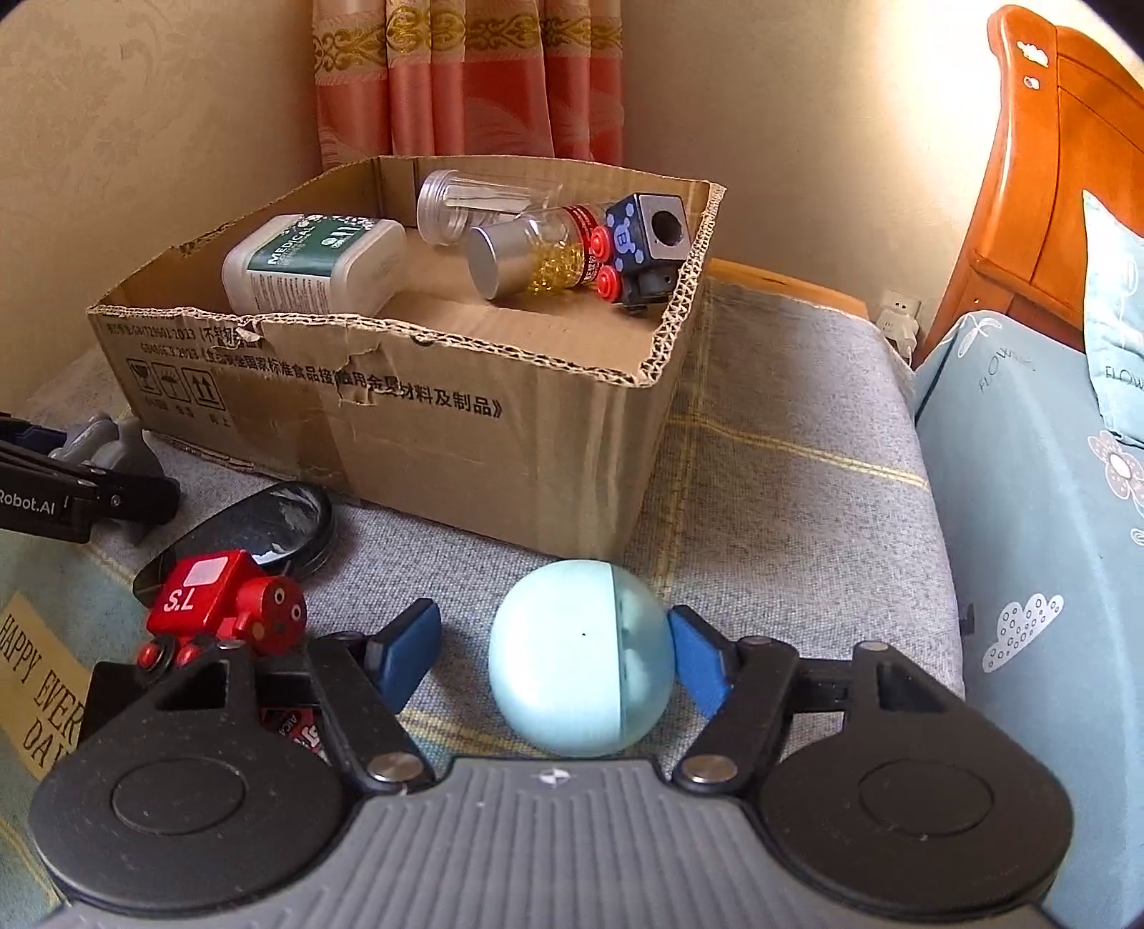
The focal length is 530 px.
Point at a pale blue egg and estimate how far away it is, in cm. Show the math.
Pixel: (581, 658)
Edges: (487, 657), (673, 657)
Size in the image = 673 − 487 = 186 px
Actual size ≈ 4.4 cm
Distance from the camera = focal length × actual size ÷ size in the image = 530 × 4.4 ÷ 186 = 12.5 cm
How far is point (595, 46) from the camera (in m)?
0.62
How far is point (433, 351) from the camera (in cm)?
12.6
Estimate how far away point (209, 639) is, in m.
0.11
